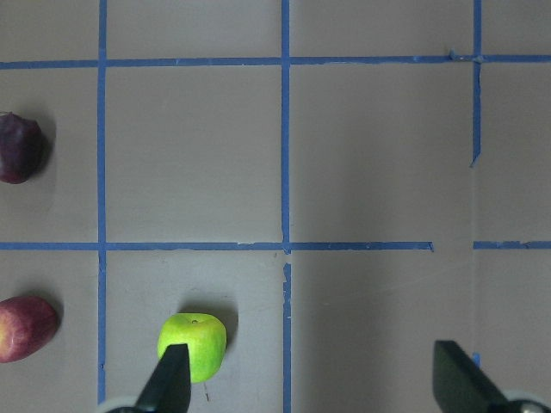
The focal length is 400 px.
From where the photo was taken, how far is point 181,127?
512mm

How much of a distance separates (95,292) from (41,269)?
2.98 inches

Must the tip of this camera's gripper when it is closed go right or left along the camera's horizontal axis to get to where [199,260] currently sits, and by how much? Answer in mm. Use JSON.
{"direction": "left", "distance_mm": 113}

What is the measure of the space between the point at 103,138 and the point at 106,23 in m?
0.15

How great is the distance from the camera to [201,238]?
0.51 m

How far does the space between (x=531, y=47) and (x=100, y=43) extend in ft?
1.80

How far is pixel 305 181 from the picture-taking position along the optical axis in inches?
20.03

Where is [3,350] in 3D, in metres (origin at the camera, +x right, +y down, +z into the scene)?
(-0.314, 0.163, 0.454)

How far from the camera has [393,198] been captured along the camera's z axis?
50.6cm

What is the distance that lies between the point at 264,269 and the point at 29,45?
42.2 cm

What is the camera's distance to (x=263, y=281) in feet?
1.67

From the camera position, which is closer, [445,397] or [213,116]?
[445,397]

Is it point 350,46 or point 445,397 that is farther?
point 350,46

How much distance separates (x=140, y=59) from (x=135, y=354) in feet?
1.25

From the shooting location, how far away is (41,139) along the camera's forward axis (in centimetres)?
51.5

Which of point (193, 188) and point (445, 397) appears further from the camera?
point (193, 188)

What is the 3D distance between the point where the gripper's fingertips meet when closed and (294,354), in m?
0.37

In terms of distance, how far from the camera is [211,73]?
20.14 inches

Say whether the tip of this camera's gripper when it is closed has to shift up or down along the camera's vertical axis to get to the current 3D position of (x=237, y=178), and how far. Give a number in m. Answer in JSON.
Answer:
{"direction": "up", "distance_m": 0.095}

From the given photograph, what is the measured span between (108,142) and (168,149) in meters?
0.08

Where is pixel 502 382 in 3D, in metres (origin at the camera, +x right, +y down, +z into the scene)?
(0.283, 0.220, 0.502)

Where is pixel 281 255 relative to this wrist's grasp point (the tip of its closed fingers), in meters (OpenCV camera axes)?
(-0.008, 0.003, 0.349)

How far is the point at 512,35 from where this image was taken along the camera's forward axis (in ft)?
1.65

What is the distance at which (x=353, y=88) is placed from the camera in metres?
0.51

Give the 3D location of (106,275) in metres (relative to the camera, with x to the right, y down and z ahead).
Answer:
(-0.221, 0.087, 0.515)
